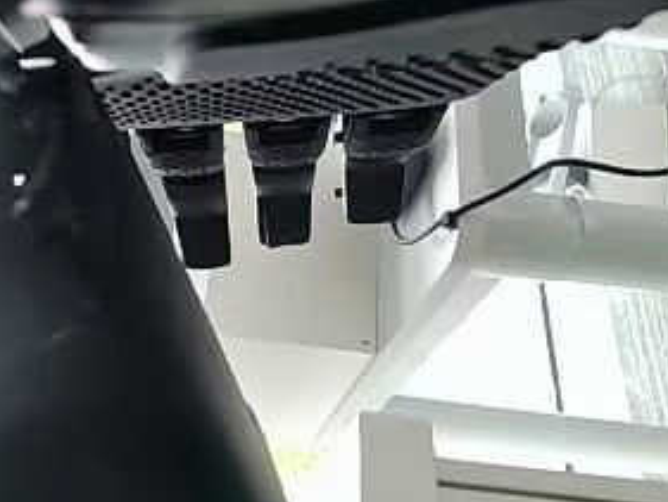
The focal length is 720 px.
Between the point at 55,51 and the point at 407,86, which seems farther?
the point at 407,86

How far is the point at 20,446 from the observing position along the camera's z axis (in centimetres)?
5.9

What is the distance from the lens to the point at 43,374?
2.32 inches

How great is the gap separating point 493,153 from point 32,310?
0.437m

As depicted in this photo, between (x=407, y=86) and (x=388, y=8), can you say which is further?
(x=407, y=86)

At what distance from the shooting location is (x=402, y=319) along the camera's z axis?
49.5 centimetres

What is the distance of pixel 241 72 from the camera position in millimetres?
61

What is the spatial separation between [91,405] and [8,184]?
0.069 ft

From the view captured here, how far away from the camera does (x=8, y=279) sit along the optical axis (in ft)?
0.185

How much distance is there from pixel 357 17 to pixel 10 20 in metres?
0.026

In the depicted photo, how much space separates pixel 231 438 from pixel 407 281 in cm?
43.0

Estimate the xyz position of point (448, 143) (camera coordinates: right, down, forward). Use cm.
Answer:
(6.7, -6.4, 46.7)

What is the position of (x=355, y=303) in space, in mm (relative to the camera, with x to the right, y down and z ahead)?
(16, 42, 579)

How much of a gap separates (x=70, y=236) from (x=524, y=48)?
42 mm

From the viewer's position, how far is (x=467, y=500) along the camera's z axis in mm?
392

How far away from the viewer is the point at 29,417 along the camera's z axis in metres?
0.059

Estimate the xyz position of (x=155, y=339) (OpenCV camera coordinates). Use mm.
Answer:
(-16, 8, 64)

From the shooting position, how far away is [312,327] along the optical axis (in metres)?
0.561

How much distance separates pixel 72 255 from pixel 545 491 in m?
0.395

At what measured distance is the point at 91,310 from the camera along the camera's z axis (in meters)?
0.060
